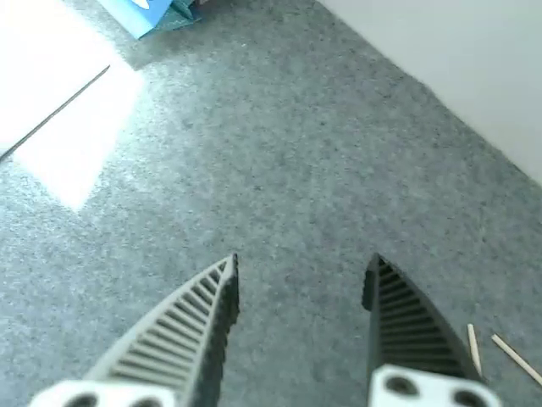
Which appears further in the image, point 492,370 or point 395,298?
point 492,370

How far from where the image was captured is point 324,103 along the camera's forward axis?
0.40 metres

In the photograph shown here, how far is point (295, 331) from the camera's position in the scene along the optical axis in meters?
0.32

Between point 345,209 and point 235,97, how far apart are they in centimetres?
15.5

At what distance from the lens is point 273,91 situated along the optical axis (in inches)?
15.49

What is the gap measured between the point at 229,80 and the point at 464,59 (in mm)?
244

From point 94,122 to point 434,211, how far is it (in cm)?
33.7

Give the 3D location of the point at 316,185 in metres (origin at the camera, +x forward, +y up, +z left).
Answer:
(0.369, 0.018, -0.045)

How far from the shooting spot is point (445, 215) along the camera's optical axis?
0.39 meters

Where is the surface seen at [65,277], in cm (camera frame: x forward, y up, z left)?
(29.7, -5.7, 15.8)

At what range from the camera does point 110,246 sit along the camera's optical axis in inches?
12.26

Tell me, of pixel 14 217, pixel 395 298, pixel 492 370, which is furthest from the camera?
pixel 492 370

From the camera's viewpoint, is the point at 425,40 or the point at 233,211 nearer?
the point at 233,211

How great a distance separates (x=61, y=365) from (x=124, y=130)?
0.20 metres

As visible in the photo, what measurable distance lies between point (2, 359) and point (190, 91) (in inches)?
10.54

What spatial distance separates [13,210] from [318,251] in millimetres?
255

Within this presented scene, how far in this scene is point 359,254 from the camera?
35.7 cm

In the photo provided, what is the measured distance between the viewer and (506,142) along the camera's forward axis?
0.43 m

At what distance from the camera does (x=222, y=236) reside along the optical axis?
0.33m

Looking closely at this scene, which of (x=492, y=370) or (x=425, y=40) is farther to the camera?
(x=425, y=40)

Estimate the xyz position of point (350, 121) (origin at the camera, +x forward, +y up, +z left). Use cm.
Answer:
(40.2, 8.7, -8.5)

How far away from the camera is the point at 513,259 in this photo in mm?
394

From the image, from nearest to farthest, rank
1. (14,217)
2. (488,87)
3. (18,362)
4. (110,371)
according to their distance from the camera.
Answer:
(110,371) → (18,362) → (14,217) → (488,87)
